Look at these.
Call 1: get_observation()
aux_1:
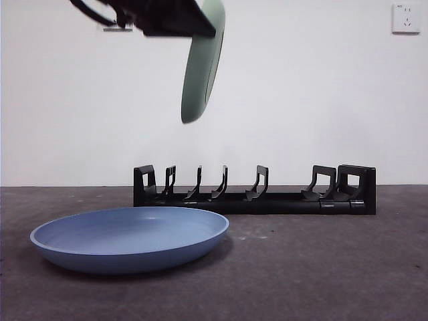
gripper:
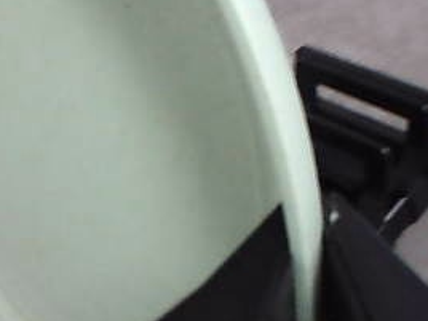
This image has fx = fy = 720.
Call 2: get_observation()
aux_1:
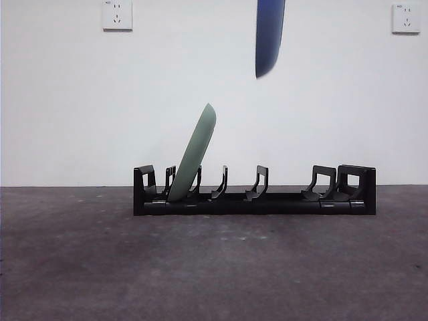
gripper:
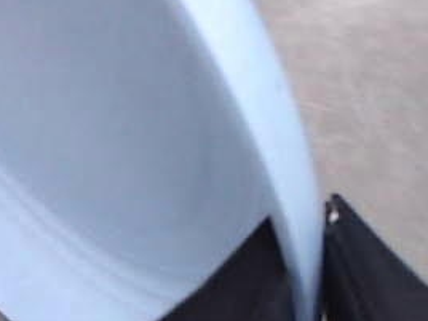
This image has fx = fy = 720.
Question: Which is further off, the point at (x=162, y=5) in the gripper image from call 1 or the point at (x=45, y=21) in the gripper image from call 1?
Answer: The point at (x=45, y=21) in the gripper image from call 1

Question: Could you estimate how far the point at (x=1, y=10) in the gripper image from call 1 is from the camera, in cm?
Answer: 18.6cm

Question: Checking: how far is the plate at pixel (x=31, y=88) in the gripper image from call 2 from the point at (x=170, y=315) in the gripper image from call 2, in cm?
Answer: 10.2cm

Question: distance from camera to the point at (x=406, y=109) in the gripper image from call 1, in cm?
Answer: 45.6cm

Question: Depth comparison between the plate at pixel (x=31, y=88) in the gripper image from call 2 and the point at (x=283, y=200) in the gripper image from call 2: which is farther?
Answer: The plate at pixel (x=31, y=88) in the gripper image from call 2

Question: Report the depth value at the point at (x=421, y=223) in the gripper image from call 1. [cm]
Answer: 47.5cm

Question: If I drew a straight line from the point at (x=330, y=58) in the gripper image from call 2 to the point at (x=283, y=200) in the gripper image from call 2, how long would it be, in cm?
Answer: 59.2cm

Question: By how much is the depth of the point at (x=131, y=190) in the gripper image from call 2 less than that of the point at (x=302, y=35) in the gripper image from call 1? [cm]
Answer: 48.6cm

